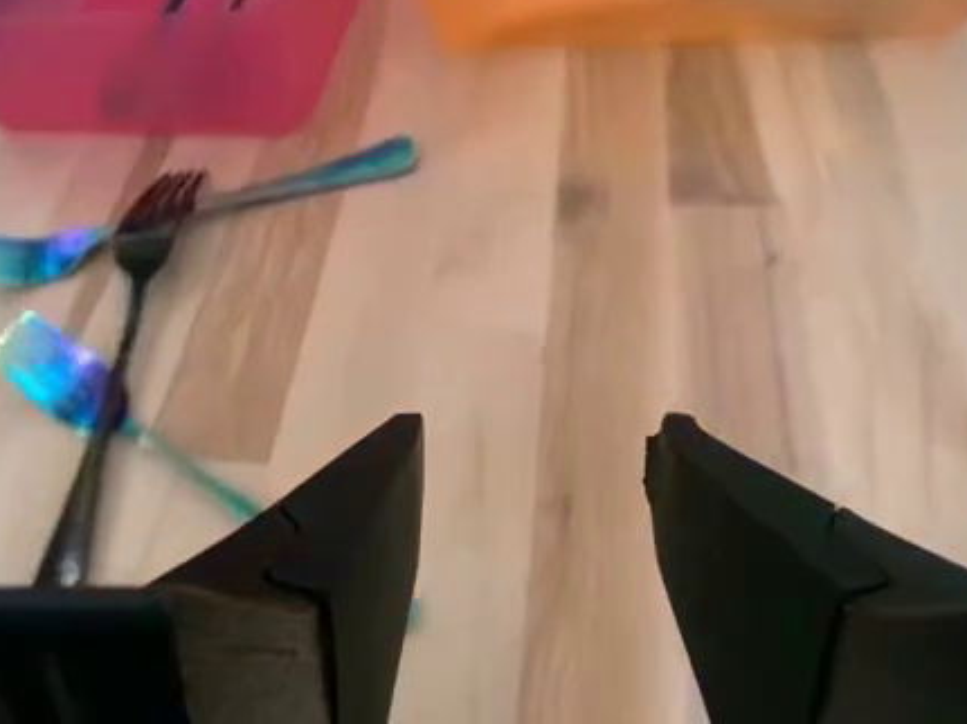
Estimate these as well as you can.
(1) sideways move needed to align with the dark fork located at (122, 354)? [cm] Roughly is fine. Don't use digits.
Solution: left by fourteen centimetres
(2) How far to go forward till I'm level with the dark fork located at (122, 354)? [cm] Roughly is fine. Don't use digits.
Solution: fifteen centimetres
